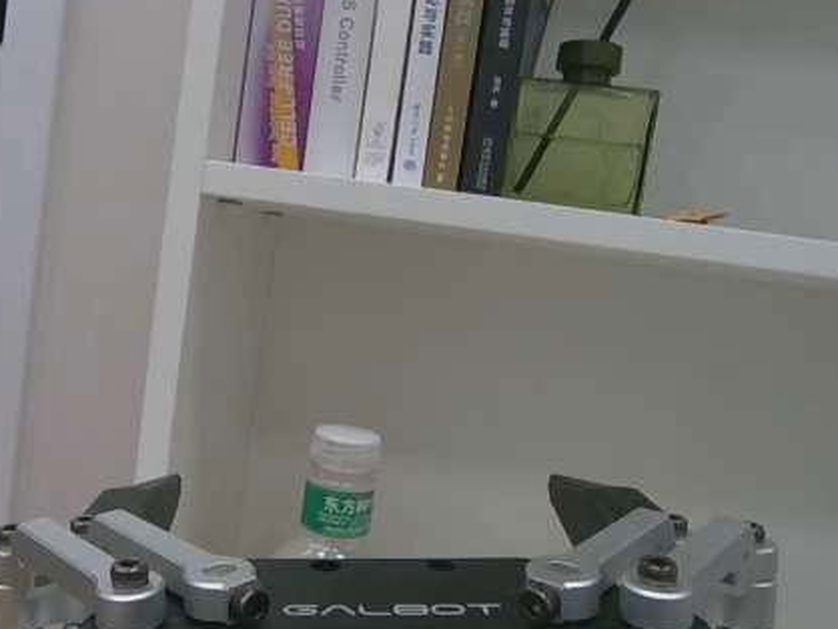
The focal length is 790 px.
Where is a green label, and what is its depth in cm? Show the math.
Position in the image: (333, 513)
Edge pixels: (304, 506), (369, 517)
Size in pixels = √((369 − 304)² + (517 − 506)²) = 66 px
Actual size ≈ 3.7 cm
Depth = focal length × actual size ÷ size in pixels = 790 × 3.7 ÷ 66 = 44.3 cm
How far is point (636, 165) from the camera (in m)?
0.496
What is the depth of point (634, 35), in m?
0.612
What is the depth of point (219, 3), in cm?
41.1
